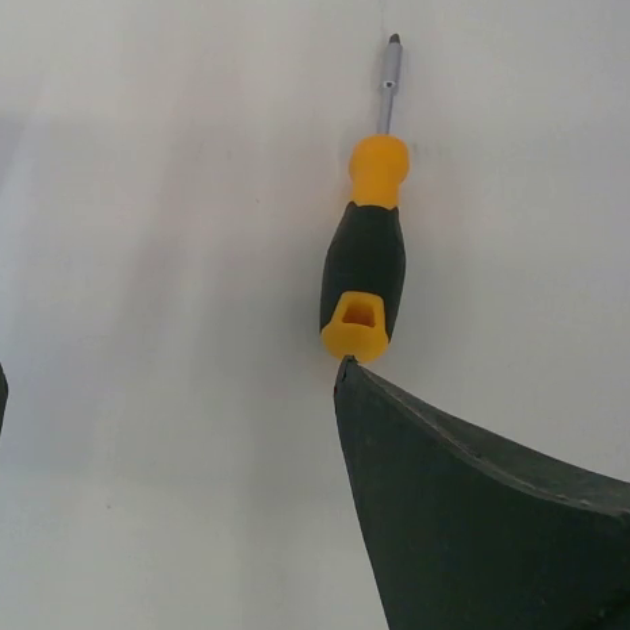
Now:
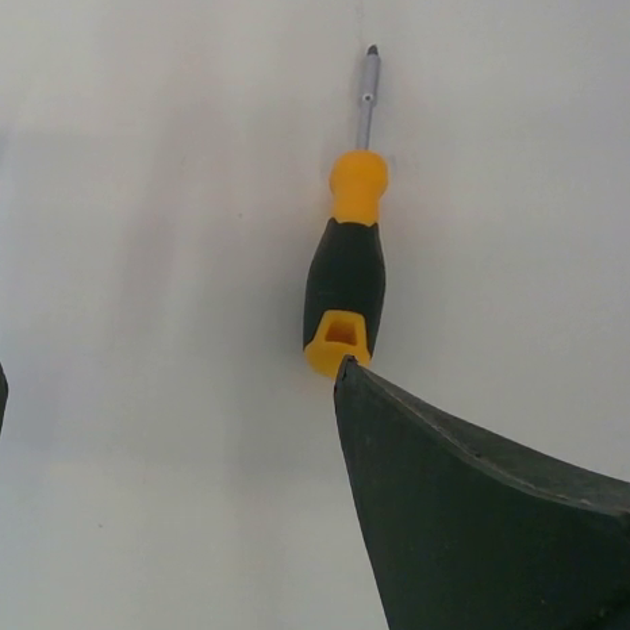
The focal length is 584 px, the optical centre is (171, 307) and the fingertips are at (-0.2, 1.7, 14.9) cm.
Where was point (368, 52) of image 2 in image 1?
[390, 40]
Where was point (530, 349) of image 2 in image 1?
[555, 340]
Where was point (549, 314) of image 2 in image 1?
[575, 306]
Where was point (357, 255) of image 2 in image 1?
[377, 238]
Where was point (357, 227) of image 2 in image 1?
[377, 210]
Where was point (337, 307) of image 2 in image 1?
[355, 289]
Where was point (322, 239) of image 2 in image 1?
[341, 222]
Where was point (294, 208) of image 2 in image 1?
[312, 195]
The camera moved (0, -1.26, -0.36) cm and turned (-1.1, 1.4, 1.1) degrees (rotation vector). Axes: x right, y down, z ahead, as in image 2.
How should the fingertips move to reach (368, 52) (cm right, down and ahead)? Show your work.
In image 1: (390, 40)
Lens distortion: small
Without the rotation = (390, 40) rotated by (1.1, -1.4, -1.1) degrees = (371, 25)
Parallax in y = 25 - 52 = -27 px
Pixels from centre = 25 - 307 = -282 px
Depth = (focal length * move down - pixels from centre * move ahead) / parallax = (584 * (-1.26) - (-282) * (-0.36)) / (-27) = (-735.84 - 101.52) / (-27) = -837.36 / (-27) = 31.0 cm
Right of the camera = (x - centre x) * depth / focal length = (368 - 171) * 31.0 / 584 = 10.5 cm
Down from the camera = (y - centre y) * depth / focal length = (52 - 307) * 31.0 / 584 = -13.5 cm
Offset = (right, down, depth) - fingertips = (10.5, -13.5, 31.0) - (-0.2, 1.7, 14.9) = (10.7, -15.2, 16.1) cm
Would the fingertips close on that exact spot? no
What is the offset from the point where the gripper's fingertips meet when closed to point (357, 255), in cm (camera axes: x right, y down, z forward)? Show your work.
In image 1: (377, 238)
Lens distortion: small
Without the rotation = (377, 238) rotated by (1.1, -1.4, -1.1) degrees = (360, 223)
Parallax in y = 223 - 255 = -32 px
Pixels from centre = 223 - 307 = -84 px
Depth = (focal length * move down - pixels from centre * move ahead) / parallax = (584 * (-1.26) - (-84) * (-0.36)) / (-32) = (-735.84 - 30.24) / (-32) = -766.08 / (-32) = 23.9 cm
Right of the camera = (x - centre x) * depth / focal length = (357 - 171) * 23.9 / 584 = 7.6 cm
Down from the camera = (y - centre y) * depth / focal length = (255 - 307) * 23.9 / 584 = -2.1 cm
Offset = (right, down, depth) - fingertips = (7.6, -2.1, 23.9) - (-0.2, 1.7, 14.9) = (7.8, -3.8, 9.0) cm
Would the fingertips close on that exact spot? no
